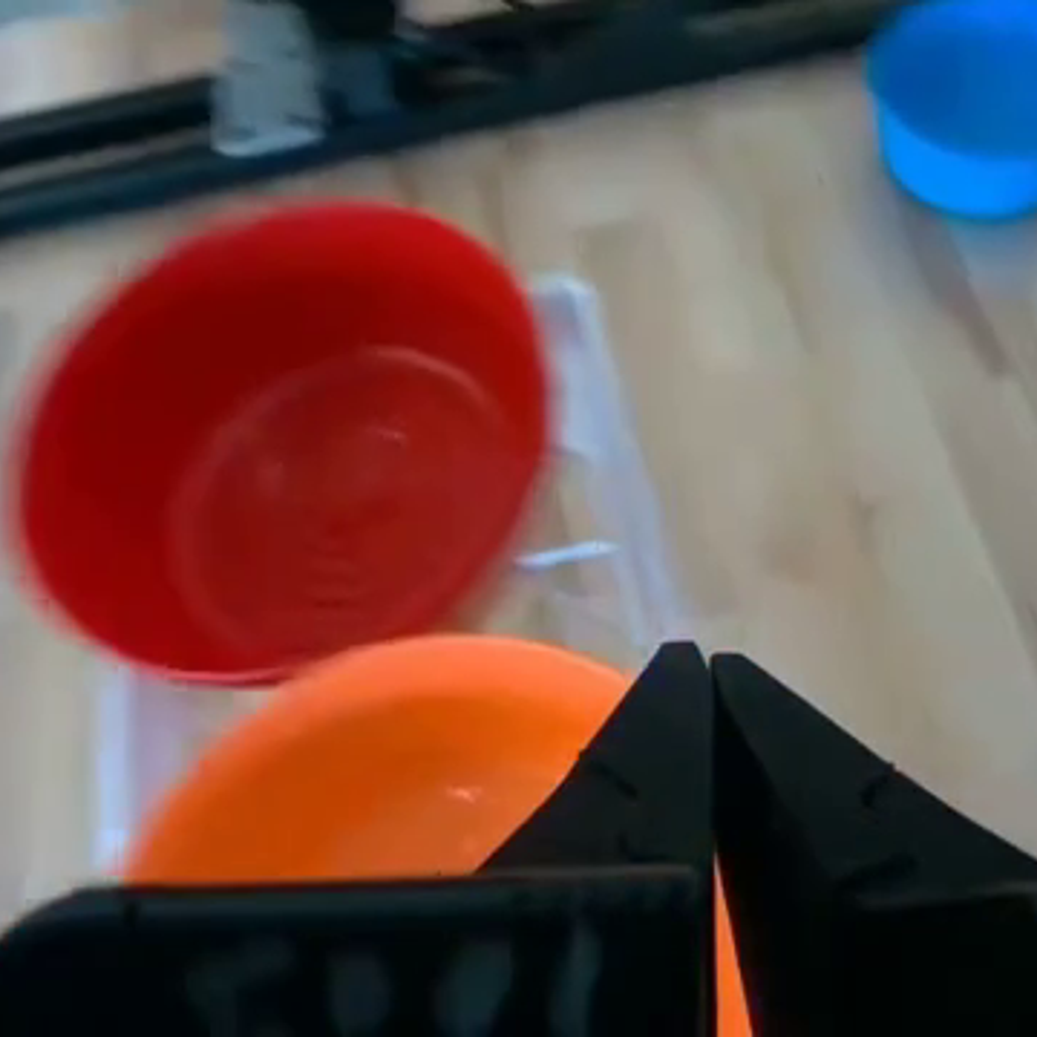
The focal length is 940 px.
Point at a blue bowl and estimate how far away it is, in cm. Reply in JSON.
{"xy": [1006, 84], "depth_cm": 46.1}
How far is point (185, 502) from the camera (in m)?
0.23
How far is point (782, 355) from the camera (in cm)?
42.9
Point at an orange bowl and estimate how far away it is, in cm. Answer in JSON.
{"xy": [404, 753], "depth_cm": 18.1}
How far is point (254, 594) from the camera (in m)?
0.23
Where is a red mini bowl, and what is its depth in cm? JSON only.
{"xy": [283, 450], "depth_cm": 24.6}
